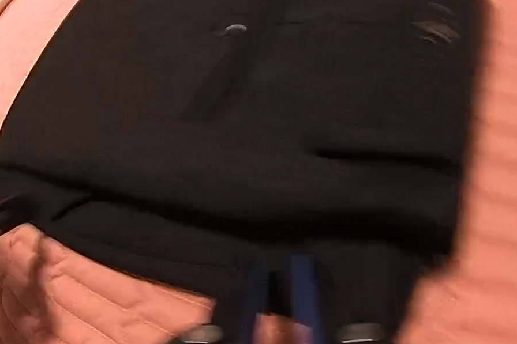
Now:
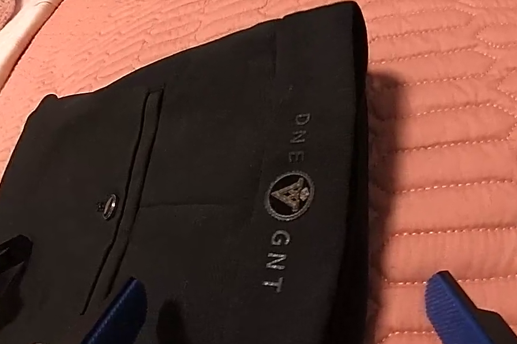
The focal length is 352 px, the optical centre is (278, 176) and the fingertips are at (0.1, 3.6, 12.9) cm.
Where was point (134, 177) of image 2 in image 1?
[268, 6]
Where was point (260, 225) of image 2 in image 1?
[416, 42]
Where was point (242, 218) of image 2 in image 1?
[397, 37]
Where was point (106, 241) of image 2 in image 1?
[226, 51]
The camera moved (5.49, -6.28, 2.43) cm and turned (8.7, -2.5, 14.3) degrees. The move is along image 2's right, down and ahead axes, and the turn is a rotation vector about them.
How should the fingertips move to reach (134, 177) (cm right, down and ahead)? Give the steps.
Match in image 1: (268, 6)
Lens distortion: significant, but it mostly cancels in the depth
Corrected for the turn = (268, 6) rotated by (-8.7, 2.5, -14.3) degrees = (251, 73)
Parallax in x = 251 − 134 = 117 px
Pixels from centre = 251 − 278 = -27 px
Depth = (focal length × move right − pixels from centre × move ahead) / parallax = (352 × 5.49 − (-27) × 2.43) / 117 = (1932.48 − (-65.61)) / 117 = 1998.09 / 117 = 17.1 cm
Right of the camera ≈ -7.4 cm
Down from the camera ≈ 0.0 cm
Offset = (right, down, depth) − fingertips = (-7.4, 0.0, 17.1) − (0.1, 3.6, 12.9) = (-7.5, -3.6, 4.2) cm
If I closed now, would that point be between the fingertips? no
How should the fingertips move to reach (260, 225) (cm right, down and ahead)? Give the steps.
Match in image 1: (416, 42)
Lens distortion: too large to triangulate
Estimated depth ≈ 12.0 cm
Right of the camera = (x − centre x) × depth / focal length = (260 − 278) × 12.0 / 352 = -0.6 cm
Down from the camera = (y − centre y) × depth / focal length = (225 − 176) × 12.0 / 352 = 1.7 cm
Offset = (right, down, depth) − fingertips = (-0.6, 1.7, 12.0) − (0.1, 3.6, 12.9) = (-0.7, -1.9, -0.9) cm
If I closed now, would that point be between the fingertips? no
